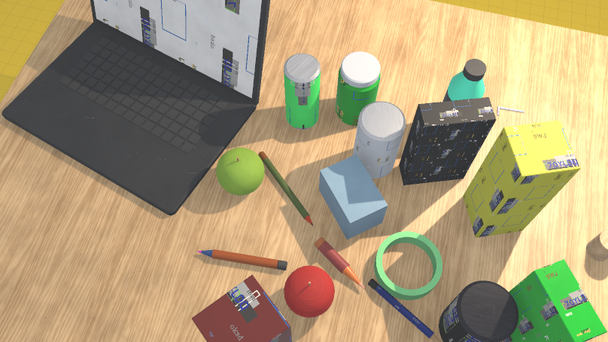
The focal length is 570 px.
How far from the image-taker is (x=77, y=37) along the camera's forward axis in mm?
986

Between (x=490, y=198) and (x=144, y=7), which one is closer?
(x=490, y=198)

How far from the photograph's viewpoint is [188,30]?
893mm

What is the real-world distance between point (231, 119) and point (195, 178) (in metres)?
0.116

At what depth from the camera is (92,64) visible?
3.145 ft

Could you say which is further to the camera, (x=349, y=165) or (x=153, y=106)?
(x=153, y=106)

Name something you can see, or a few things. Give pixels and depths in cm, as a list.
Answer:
- box (519, 177): 65.7 cm
- block (352, 196): 78.9 cm
- jar (357, 85): 81.9 cm
- can (302, 90): 81.4 cm

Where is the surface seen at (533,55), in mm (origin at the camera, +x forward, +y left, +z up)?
(986, -405, 204)

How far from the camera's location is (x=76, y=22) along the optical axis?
1.016 metres

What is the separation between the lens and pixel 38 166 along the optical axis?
883mm

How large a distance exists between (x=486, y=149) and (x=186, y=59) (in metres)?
0.512

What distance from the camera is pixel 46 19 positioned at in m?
2.048

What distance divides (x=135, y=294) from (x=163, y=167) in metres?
0.194

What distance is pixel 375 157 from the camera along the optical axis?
80.9 centimetres

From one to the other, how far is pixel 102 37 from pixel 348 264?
1.905 feet

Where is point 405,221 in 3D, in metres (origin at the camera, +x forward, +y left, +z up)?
(0.841, -0.152, -0.076)

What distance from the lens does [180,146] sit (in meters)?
0.886
